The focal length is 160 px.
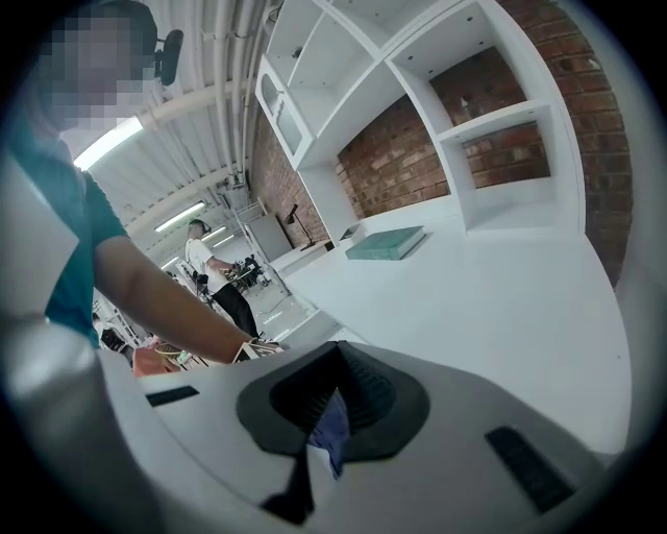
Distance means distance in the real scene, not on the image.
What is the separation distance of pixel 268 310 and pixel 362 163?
2.752m

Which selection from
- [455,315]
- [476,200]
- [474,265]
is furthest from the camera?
[476,200]

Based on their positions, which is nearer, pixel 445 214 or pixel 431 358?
pixel 431 358

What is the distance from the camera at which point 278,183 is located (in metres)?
1.918

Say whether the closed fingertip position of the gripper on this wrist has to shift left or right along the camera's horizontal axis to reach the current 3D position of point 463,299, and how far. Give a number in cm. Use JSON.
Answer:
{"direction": "right", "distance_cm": 20.0}

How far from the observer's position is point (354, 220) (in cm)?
100.6

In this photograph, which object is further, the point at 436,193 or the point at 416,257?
the point at 436,193

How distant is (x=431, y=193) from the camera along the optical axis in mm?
620

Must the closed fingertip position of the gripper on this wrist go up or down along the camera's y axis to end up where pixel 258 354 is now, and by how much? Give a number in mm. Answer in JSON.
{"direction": "down", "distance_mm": 77}

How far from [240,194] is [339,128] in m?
4.136

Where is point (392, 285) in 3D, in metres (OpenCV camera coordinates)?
(0.118, 0.044, 0.337)

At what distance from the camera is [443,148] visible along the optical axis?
0.915 ft

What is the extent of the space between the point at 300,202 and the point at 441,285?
5.795ft

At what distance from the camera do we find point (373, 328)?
258 millimetres

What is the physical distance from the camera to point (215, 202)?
372.7 cm

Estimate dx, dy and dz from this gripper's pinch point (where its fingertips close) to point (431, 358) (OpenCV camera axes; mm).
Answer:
(122, 61, 56)

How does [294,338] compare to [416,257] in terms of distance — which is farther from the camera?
[294,338]

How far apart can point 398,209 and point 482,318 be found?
2.249ft

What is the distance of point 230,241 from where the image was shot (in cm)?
463.2

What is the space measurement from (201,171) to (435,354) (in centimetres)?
389.5

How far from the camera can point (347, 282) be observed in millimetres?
451

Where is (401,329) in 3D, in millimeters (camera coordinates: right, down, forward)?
(98, 99, 226)

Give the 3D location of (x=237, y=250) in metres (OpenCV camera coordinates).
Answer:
(-3.362, -0.480, 4.738)

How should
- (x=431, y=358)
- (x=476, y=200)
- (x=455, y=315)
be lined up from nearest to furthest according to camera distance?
(x=431, y=358), (x=455, y=315), (x=476, y=200)

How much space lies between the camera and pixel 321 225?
1639mm

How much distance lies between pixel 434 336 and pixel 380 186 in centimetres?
83.4

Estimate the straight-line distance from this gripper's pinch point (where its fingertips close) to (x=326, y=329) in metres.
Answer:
0.397
